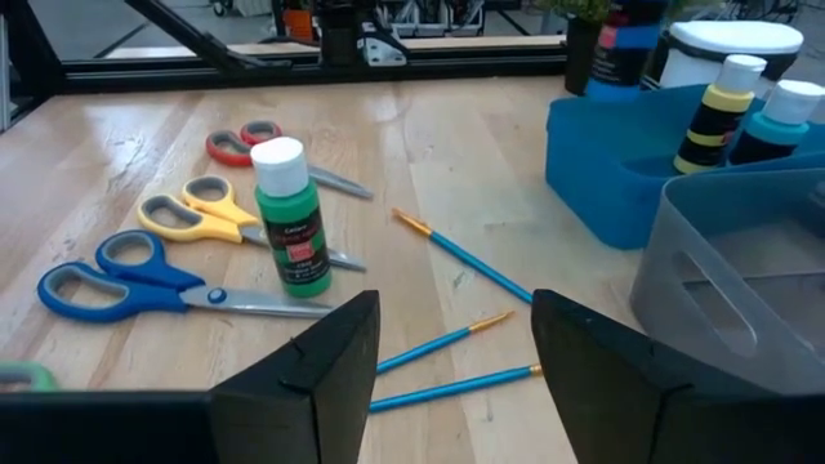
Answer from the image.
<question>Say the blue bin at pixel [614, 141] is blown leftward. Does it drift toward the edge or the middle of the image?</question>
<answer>the middle</answer>
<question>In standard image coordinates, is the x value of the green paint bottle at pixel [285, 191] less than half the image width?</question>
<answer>yes</answer>
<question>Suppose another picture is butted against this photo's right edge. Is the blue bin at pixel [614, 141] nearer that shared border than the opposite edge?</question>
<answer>yes</answer>
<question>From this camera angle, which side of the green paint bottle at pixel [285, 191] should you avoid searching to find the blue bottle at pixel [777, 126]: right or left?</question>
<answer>left</answer>
